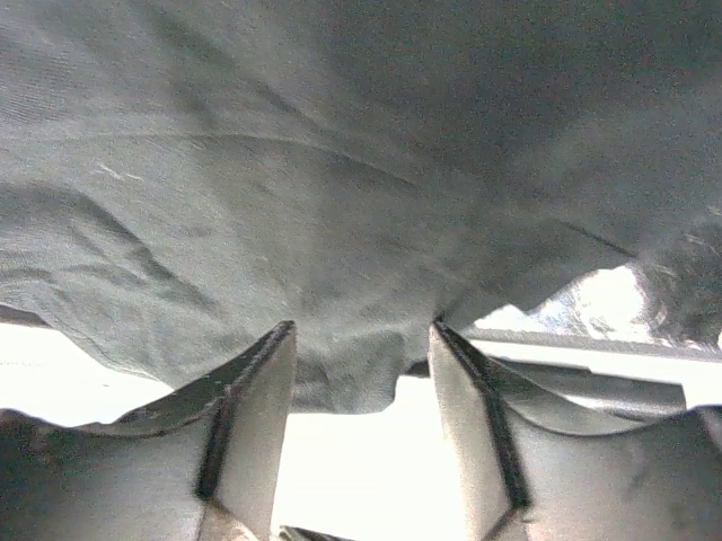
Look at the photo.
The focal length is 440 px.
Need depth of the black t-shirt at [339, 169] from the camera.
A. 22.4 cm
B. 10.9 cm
B
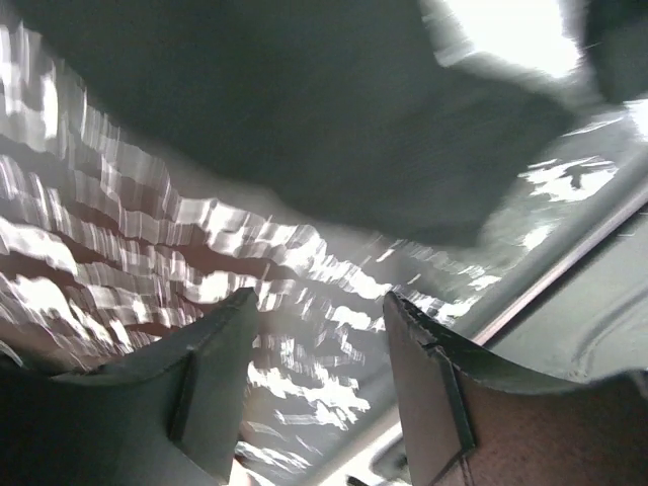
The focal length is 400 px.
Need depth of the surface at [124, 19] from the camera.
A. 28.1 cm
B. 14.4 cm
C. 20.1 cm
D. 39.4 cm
C
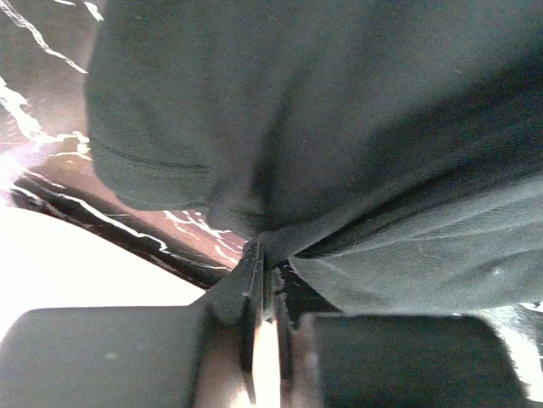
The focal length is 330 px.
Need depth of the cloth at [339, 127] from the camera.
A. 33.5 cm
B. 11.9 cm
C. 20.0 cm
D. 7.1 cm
B
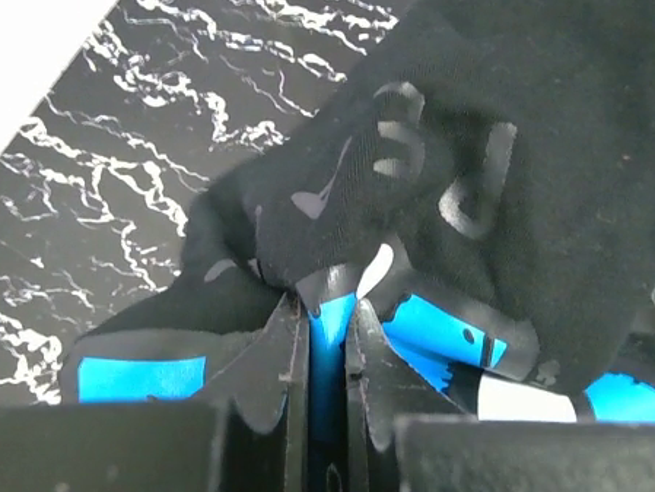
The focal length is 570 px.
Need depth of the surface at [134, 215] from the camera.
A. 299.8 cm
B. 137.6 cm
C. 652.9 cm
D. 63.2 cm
D
